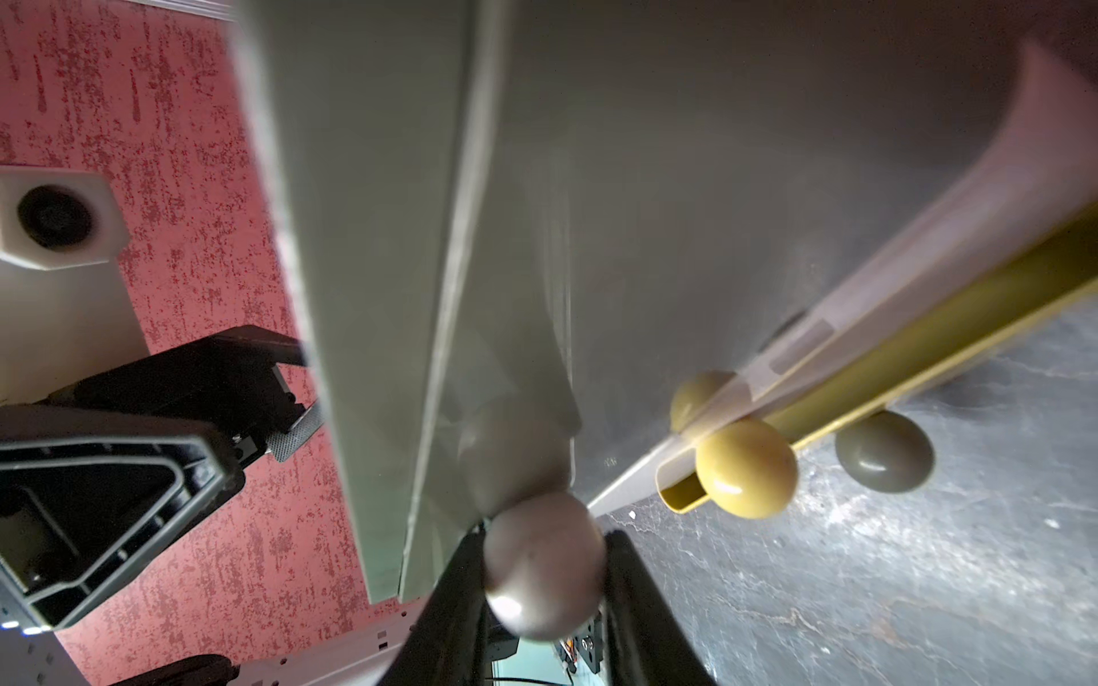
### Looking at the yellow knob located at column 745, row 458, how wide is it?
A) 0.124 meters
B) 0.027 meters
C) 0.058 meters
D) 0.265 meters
B

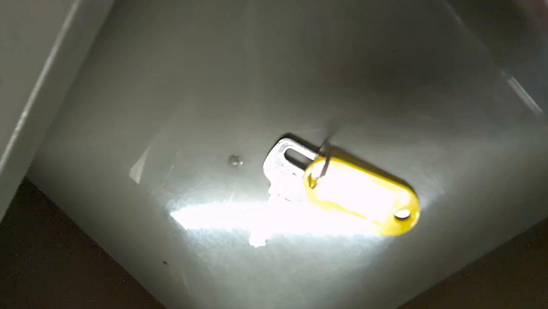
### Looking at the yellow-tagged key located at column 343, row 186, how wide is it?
0.019 meters.

